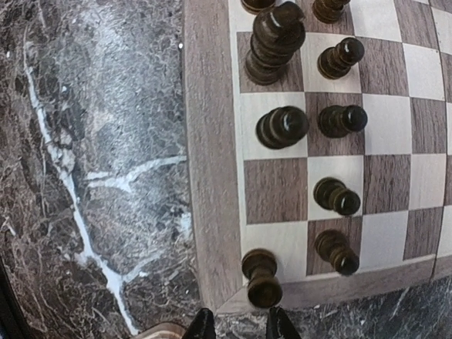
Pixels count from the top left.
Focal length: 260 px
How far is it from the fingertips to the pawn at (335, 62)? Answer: 11.1 cm, roughly.
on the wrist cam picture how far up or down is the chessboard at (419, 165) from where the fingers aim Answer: Shift 4.5 cm up to line up.
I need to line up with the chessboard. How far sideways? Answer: Best guess: 9.7 cm right.
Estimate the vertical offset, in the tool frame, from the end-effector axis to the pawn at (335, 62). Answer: You'd move 9.2 cm up.
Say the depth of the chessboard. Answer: About 12.1 cm.
